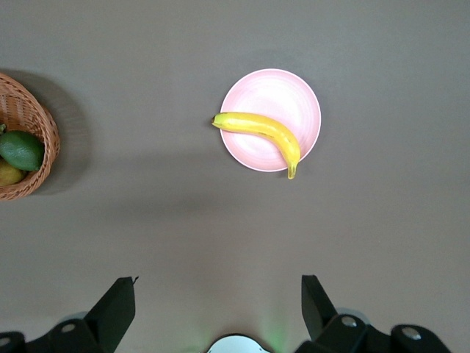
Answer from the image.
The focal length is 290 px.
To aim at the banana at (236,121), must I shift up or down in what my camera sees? up
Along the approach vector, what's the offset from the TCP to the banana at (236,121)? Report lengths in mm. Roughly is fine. 379
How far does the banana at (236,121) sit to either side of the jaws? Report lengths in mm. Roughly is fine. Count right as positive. 13
